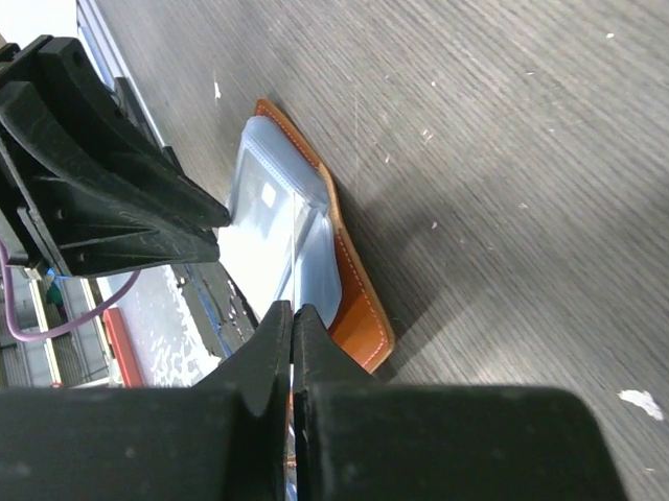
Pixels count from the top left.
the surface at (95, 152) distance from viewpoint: 22.7 cm
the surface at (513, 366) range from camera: 15.8 cm
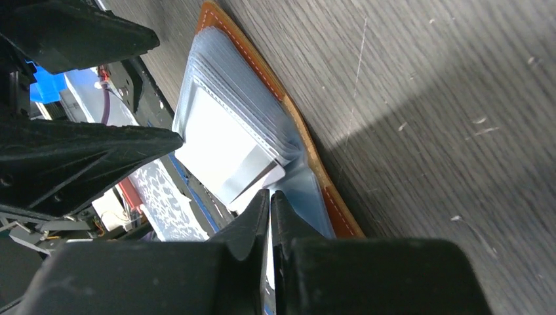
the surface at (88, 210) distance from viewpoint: 89.4 cm
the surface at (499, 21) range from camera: 6.2 cm
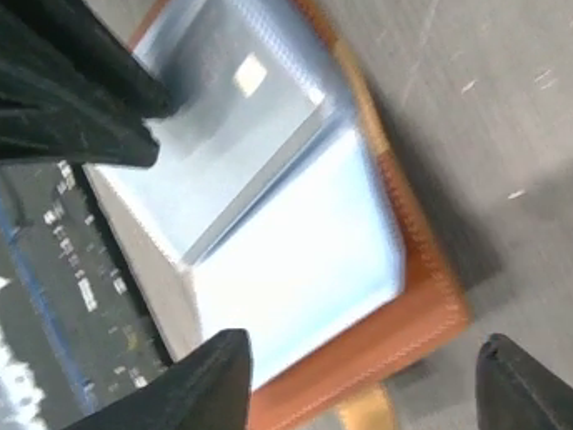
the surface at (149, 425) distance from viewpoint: 9.4 cm
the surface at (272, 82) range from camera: 22.6 cm
